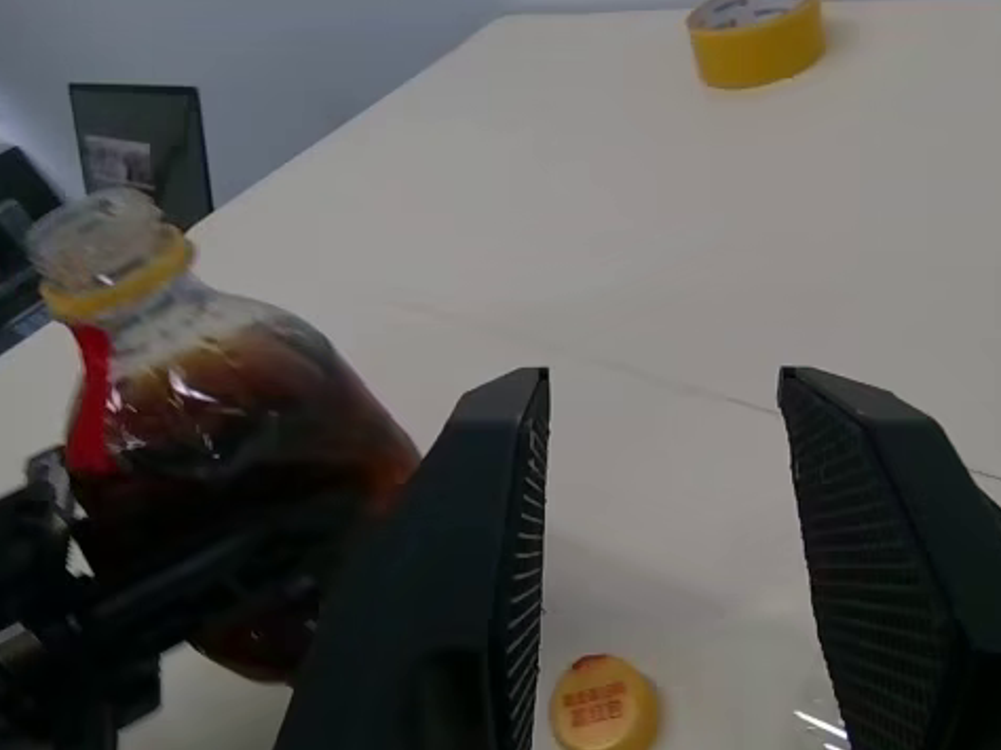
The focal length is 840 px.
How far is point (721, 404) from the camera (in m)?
0.317
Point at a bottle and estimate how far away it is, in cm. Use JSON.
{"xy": [216, 404], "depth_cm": 19.0}
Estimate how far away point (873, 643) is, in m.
0.072
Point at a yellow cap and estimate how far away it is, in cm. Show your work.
Position in the image: (605, 704)
Edges: (552, 714), (657, 714)
Apparent size = 657 - 552 = 105 px
Physical size ~ 2.9 cm
Depth = focal length * physical size / apparent size = 840 * 2.9 / 105 = 23.2 cm
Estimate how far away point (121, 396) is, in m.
0.185
